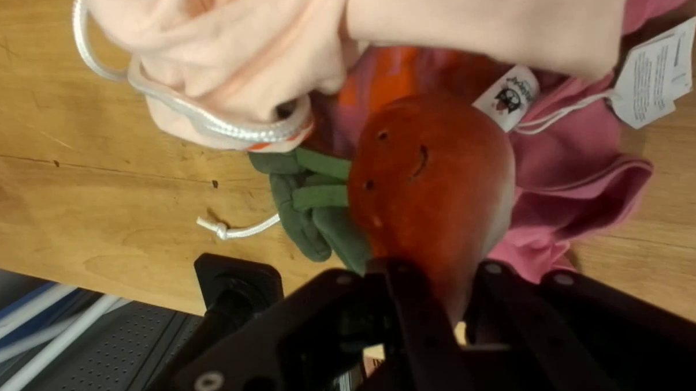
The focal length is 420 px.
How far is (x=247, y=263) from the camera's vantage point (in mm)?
339

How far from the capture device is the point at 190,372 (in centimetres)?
8.6

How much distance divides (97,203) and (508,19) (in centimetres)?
36.3

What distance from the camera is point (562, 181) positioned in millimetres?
193

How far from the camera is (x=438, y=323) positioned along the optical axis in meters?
0.095

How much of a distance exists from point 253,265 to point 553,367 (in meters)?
0.281

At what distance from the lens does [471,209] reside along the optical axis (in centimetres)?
12.4

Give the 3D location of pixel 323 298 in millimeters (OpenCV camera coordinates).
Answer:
(-7, 27, 111)

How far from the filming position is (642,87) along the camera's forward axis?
184mm

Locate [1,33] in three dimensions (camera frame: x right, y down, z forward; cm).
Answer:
(-24.7, -11.6, 30.1)

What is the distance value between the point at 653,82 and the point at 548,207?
0.224ft

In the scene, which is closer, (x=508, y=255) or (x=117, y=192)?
(x=508, y=255)

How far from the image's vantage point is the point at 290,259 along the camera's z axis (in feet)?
1.064

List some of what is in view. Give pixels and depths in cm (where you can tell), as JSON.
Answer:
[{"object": "pink cloth", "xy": [570, 155], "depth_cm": 19.2}, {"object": "thin white rope", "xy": [213, 121]}, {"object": "white paper tag", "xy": [658, 72], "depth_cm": 18.1}]

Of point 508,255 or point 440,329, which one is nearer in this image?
point 440,329

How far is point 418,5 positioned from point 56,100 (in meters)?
0.313

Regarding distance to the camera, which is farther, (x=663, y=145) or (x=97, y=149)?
(x=97, y=149)

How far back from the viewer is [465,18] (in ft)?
0.386
